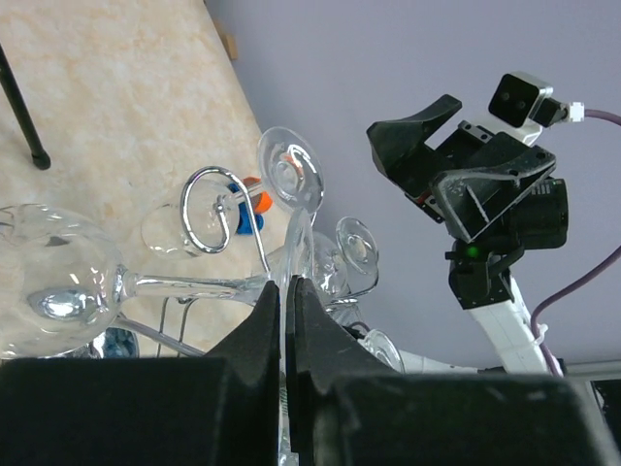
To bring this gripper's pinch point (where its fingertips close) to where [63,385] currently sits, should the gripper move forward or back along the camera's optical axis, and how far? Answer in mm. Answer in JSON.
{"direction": "back", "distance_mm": 117}

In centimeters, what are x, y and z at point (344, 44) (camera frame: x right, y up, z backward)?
(6.8, 38.0, -84.6)

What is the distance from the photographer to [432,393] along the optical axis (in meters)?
0.034

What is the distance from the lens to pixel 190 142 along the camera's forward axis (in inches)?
28.40

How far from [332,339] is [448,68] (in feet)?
2.607

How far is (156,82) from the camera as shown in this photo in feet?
2.278

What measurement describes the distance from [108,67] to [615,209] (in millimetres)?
850

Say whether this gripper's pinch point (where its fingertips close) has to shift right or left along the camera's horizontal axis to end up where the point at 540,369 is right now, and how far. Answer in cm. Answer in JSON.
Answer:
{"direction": "right", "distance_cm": 2.6}

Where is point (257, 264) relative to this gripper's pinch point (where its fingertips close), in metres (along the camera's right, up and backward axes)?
(-0.092, -0.039, -0.624)

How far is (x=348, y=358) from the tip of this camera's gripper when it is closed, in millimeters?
71

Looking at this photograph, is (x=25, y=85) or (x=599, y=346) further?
(x=599, y=346)

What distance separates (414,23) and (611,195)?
0.451 meters

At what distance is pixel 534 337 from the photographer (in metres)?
0.523

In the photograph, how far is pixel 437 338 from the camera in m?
0.957

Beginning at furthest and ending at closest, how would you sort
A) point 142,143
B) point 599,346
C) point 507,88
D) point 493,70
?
point 599,346 → point 493,70 → point 142,143 → point 507,88

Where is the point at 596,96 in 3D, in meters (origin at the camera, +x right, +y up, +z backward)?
(0.456, 0.218, -0.685)

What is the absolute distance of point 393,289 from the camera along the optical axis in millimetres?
969

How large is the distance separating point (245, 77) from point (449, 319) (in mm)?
716

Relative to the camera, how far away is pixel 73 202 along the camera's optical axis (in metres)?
0.516

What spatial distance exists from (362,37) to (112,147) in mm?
524

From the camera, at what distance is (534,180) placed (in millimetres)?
363

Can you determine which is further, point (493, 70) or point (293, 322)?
point (493, 70)

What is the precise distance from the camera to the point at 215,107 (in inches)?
31.73

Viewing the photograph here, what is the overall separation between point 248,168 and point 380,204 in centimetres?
29.5

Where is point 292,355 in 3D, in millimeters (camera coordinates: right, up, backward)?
(-4, -24, -83)

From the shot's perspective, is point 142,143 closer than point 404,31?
Yes

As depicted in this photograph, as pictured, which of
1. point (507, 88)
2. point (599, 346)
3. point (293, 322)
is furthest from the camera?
point (599, 346)
